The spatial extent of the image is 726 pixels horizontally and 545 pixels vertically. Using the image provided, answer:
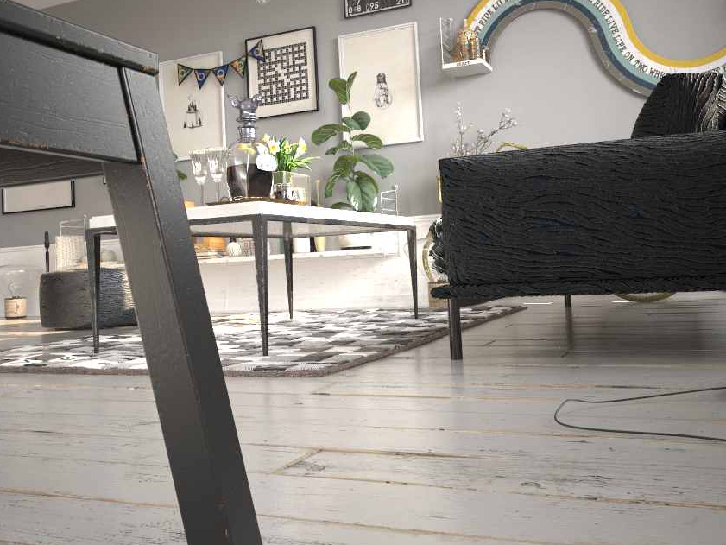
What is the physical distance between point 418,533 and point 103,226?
2153mm

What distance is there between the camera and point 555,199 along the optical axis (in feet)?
6.62

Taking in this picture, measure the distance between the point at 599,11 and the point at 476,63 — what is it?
791mm

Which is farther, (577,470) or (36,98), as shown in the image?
(577,470)

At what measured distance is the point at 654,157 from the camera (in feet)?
6.38

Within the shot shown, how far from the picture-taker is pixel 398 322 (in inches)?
136

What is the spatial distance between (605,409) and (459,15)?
3.99m

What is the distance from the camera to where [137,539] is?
85 centimetres

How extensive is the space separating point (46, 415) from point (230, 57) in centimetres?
443

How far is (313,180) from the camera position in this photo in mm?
5383

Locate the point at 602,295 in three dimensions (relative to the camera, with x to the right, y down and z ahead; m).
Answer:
(1.43, 0.14, 4.61)

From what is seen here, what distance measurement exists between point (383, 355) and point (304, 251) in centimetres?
280

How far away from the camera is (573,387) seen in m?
1.69

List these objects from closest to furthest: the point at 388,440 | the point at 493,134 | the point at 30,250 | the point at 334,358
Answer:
the point at 388,440 < the point at 334,358 < the point at 493,134 < the point at 30,250

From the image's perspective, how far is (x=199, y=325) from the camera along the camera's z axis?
1.86 feet

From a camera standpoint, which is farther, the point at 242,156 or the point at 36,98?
the point at 242,156

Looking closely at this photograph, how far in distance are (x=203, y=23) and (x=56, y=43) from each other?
18.4 feet

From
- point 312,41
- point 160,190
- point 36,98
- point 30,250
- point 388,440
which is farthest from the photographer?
point 30,250

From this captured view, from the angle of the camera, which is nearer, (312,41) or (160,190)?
(160,190)

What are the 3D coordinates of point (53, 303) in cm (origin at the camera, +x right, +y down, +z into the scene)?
(-176, 18, 434)

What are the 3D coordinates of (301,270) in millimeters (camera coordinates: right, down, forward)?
(-436, -14, 5440)

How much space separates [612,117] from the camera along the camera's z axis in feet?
15.0

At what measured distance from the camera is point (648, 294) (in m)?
4.50
